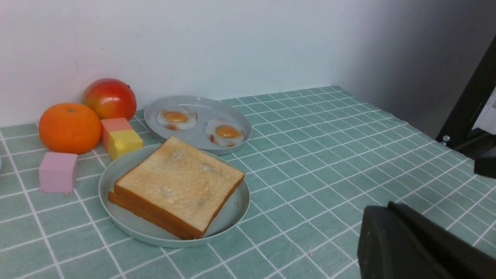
<question>How far is the plate near 209,107 from the toast near 178,187?
(1) 475 mm
(2) 753 mm
(3) 300 mm</question>
<answer>(3) 300 mm</answer>
<question>Could you tell me whether the toast near 178,187 would fit into a gap 150 mm wide?
(1) Yes
(2) No</question>
<answer>(1) Yes</answer>
<question>Of the two, the plate near 209,107 and the toast near 178,187, which is closest to the camera?
(1) the plate
(2) the toast</question>
<answer>(2) the toast</answer>
